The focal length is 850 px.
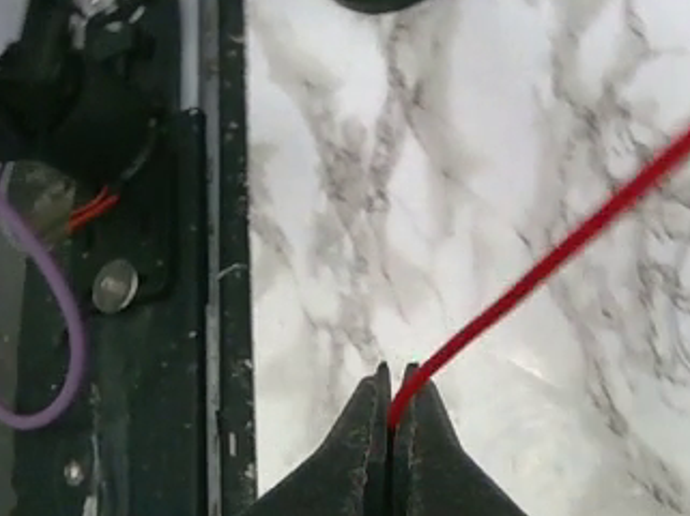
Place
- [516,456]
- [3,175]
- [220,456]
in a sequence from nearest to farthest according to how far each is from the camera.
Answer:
1. [516,456]
2. [220,456]
3. [3,175]

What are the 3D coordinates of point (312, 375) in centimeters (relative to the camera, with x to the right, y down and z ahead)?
(-1.5, 5.5, 40.0)

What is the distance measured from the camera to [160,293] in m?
0.457

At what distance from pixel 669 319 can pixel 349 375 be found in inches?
5.75

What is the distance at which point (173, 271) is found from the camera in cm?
46.1

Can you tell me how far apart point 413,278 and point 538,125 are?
89 millimetres

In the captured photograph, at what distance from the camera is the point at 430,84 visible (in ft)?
1.361

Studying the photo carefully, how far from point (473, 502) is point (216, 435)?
14.02 inches

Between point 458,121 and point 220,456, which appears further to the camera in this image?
point 220,456

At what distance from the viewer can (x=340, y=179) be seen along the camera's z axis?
42.6cm

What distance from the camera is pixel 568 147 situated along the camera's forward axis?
1.204 feet

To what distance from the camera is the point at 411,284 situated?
0.387 meters

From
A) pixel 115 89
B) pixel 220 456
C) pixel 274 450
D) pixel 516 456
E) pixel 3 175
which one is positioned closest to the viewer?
pixel 516 456

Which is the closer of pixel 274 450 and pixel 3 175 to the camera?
pixel 274 450

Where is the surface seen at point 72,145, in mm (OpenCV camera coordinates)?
(-138, -57, 448)

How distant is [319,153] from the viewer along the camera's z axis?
438 millimetres

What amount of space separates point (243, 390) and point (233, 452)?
31 mm

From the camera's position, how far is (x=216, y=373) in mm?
442

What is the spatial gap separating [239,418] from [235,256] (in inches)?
3.38

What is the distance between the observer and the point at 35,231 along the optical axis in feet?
1.736

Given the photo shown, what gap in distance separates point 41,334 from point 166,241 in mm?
100

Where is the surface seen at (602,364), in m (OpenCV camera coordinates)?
(0.104, 0.043, 0.330)

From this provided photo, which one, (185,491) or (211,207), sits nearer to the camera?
(185,491)
